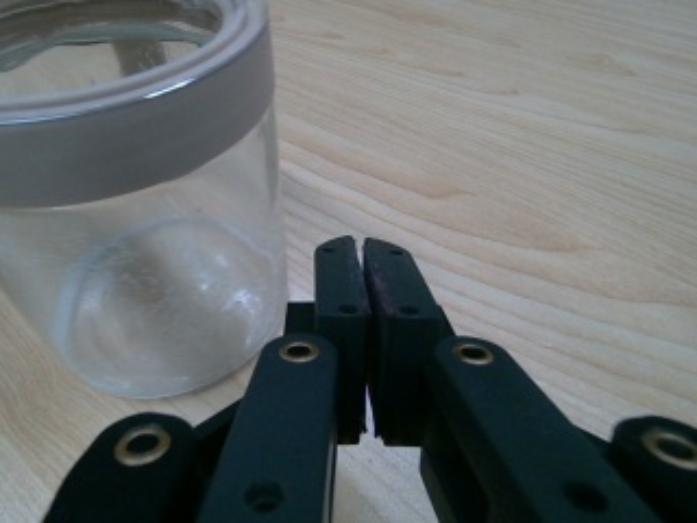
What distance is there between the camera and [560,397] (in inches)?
5.59

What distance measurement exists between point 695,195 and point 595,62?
12.3 centimetres

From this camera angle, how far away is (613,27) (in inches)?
12.85

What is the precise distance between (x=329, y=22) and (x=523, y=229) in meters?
0.215

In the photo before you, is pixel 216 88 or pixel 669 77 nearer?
pixel 216 88

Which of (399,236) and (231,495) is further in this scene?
(399,236)

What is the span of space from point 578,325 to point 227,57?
134 mm

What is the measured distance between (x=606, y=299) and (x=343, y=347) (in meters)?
0.127

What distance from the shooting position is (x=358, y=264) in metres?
0.094

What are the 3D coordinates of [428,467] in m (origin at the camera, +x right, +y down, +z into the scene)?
(0.012, 0.033, 0.076)

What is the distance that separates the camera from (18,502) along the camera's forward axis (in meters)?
0.113

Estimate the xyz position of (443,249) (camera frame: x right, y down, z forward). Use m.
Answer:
(0.035, -0.004, 0.181)

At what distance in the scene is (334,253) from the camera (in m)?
0.099

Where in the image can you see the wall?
(129, 295)

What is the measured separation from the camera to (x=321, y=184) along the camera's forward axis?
0.204m

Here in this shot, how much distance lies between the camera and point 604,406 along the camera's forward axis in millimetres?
141

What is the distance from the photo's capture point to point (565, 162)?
0.220 metres

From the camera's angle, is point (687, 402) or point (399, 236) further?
point (399, 236)
